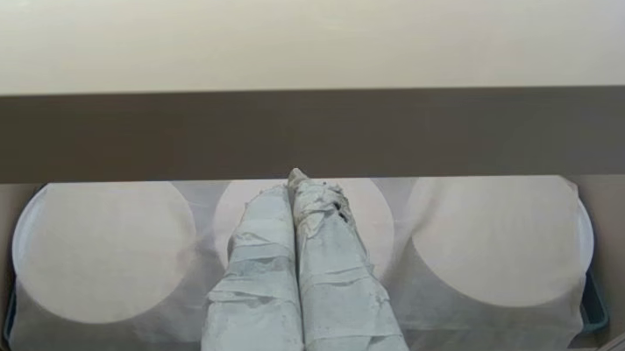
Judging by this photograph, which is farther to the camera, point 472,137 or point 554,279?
point 554,279

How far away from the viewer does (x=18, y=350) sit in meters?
0.685

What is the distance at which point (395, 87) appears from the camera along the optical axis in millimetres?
339

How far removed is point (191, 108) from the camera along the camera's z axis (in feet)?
1.107

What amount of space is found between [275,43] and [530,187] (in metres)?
0.567

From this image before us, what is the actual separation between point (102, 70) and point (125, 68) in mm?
14

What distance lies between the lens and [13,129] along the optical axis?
1.108 ft

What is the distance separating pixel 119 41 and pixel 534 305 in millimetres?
605

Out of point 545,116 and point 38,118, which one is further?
point 545,116

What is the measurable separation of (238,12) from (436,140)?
0.506ft

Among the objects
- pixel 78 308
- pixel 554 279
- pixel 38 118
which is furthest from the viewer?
pixel 554 279

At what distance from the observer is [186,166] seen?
1.312 feet

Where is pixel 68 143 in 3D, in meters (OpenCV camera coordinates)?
(-0.160, -0.021, 0.358)

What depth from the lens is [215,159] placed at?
39.2cm

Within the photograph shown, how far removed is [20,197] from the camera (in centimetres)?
75.1

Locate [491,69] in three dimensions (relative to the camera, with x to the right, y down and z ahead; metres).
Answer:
(0.104, -0.061, 0.353)

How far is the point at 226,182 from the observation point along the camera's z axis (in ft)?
2.602

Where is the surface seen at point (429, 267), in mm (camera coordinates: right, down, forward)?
(150, 121, 747)

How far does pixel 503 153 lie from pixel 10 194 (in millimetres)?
624

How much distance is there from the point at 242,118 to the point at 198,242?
1.398 feet

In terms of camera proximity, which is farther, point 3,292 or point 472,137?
point 3,292

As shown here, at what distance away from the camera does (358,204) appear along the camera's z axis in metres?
0.791

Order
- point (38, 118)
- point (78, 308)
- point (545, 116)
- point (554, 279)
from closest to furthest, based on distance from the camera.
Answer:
point (38, 118) → point (545, 116) → point (78, 308) → point (554, 279)
